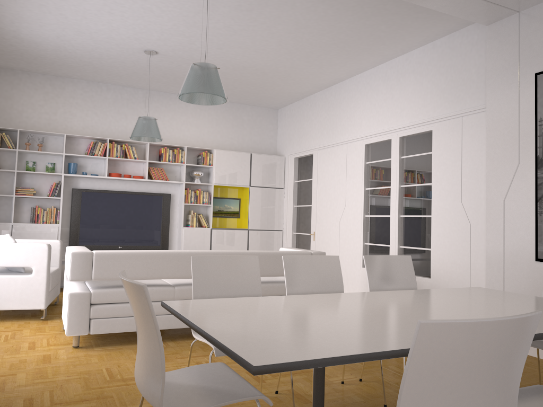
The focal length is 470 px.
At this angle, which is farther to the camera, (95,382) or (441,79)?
(441,79)

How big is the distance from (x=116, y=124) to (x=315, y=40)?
410cm

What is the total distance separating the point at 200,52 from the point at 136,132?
4.71 ft

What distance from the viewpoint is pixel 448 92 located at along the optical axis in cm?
566

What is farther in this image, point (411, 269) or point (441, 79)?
point (441, 79)

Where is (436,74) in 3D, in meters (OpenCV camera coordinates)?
(2.05, -1.48, 5.84)

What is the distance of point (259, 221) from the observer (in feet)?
29.7

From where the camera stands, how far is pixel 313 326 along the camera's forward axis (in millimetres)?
1998

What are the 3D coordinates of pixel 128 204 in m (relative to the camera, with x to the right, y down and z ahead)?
(-2.49, 0.20, 8.21)

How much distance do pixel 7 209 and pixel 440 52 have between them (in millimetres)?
6792

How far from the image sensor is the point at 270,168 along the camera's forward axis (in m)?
9.21

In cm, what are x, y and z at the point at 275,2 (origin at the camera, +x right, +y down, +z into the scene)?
(4, -204, 501)

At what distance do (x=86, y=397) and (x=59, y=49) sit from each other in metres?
5.27

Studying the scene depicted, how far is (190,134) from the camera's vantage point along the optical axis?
8924 mm

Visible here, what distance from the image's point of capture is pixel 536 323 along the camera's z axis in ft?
4.52

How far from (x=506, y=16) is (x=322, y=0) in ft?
6.11

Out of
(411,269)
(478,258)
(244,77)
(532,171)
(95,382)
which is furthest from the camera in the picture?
(244,77)

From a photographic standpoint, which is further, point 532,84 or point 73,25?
point 73,25

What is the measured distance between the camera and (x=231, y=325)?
1.98 meters

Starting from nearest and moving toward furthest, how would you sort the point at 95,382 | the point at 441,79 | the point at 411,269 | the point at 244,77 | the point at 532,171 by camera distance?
the point at 95,382 → the point at 411,269 → the point at 532,171 → the point at 441,79 → the point at 244,77

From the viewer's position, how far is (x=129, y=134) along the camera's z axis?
27.6ft

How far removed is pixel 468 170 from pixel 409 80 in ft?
5.30

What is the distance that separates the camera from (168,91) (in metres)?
8.68
